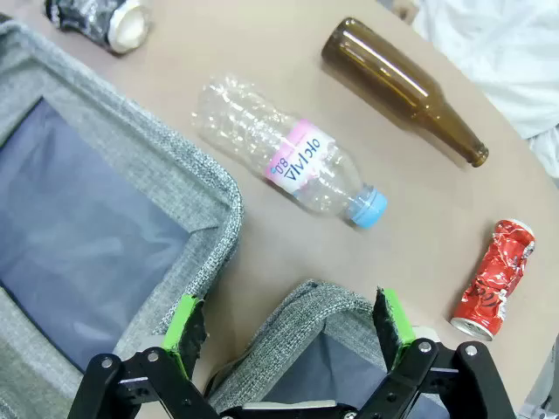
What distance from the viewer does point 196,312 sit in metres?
0.12

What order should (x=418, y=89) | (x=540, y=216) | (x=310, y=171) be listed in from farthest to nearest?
(x=540, y=216) > (x=418, y=89) > (x=310, y=171)

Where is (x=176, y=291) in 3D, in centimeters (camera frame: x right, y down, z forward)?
(-8.0, 6.0, 23.3)

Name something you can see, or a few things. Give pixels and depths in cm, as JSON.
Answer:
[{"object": "bench", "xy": [418, 200], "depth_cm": 29.0}]

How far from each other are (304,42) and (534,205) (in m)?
0.36

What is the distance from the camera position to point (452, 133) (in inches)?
10.62

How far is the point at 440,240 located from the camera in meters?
0.29

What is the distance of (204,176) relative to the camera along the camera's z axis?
0.18 m

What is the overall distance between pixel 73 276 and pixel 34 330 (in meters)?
0.07

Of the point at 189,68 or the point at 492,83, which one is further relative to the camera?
the point at 492,83

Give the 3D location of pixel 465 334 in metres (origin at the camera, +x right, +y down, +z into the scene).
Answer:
(0.200, 0.128, 0.281)

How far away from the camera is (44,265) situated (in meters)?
0.22

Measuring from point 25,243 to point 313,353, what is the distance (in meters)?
0.28

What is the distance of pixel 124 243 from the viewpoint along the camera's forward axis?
23.8 cm

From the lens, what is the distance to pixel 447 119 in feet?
0.86

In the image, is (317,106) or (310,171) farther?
(317,106)

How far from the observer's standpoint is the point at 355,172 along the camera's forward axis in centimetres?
24.3

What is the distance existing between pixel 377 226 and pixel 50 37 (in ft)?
1.38
